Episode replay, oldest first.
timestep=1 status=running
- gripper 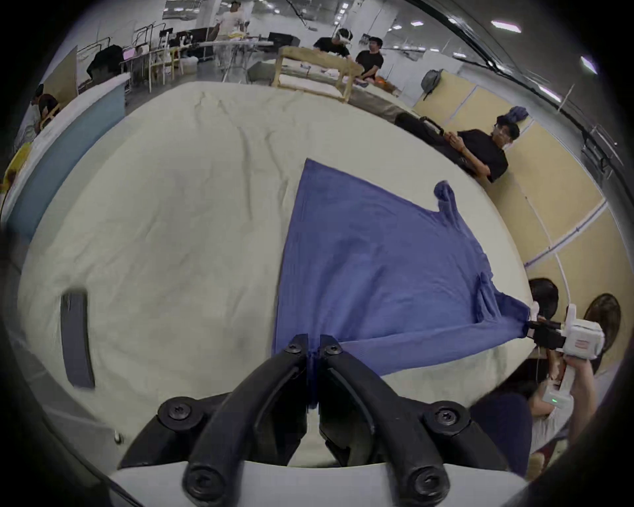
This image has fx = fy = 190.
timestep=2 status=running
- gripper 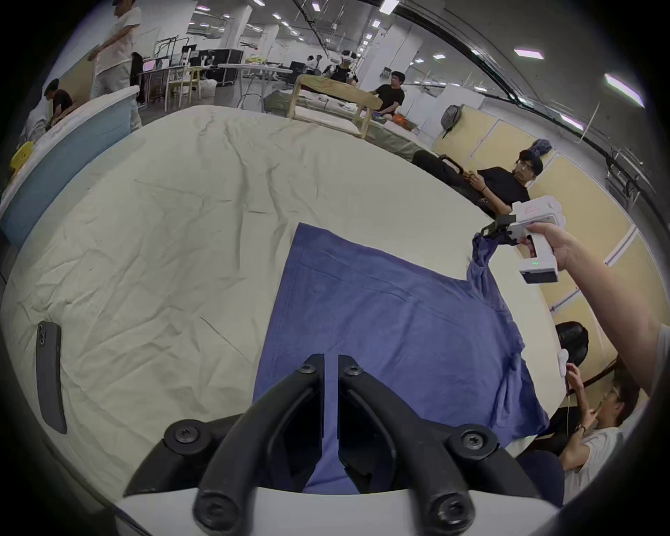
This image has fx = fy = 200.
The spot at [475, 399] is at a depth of 22 centimetres.
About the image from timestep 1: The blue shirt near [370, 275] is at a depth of 26 centimetres.
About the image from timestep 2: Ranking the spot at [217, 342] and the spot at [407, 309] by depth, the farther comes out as the spot at [407, 309].
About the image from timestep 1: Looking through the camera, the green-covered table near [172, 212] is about 22 centimetres away.
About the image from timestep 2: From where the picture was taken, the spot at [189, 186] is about 27 centimetres away.
